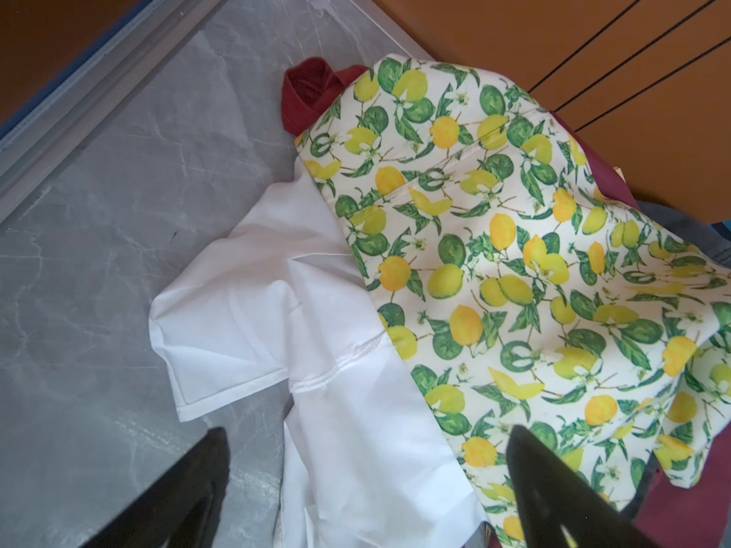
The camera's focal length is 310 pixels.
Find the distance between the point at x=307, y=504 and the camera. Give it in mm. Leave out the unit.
217
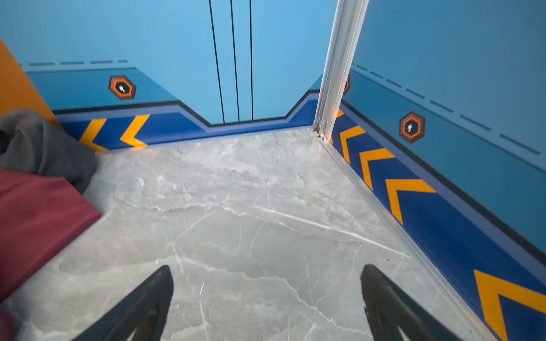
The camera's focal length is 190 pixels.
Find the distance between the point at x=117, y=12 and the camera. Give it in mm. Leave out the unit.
313
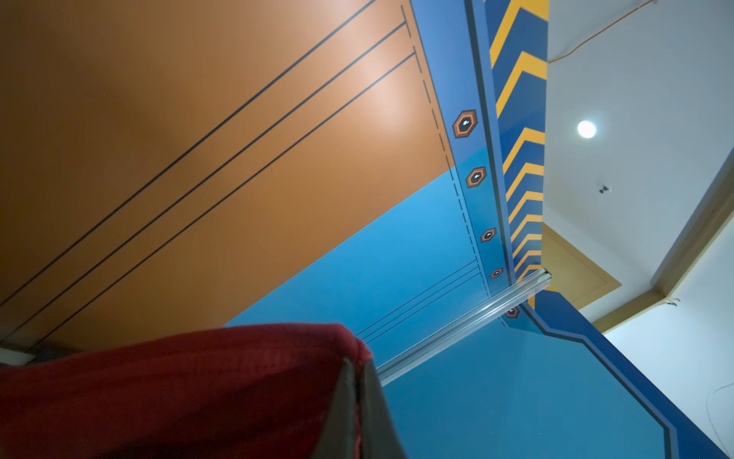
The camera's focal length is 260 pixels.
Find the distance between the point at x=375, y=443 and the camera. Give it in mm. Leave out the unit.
58
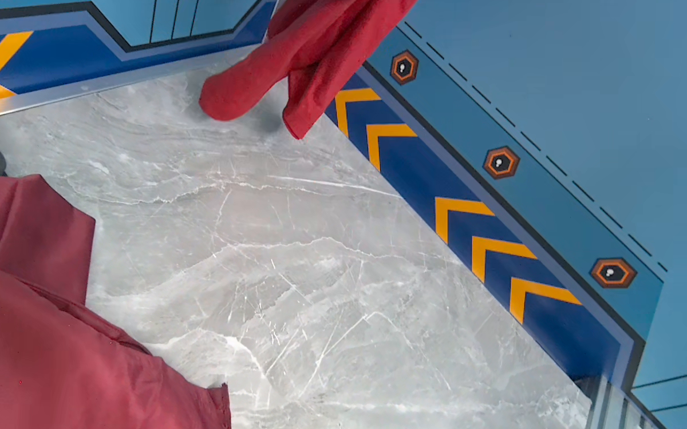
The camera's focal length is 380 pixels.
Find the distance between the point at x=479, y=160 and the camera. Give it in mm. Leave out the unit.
646
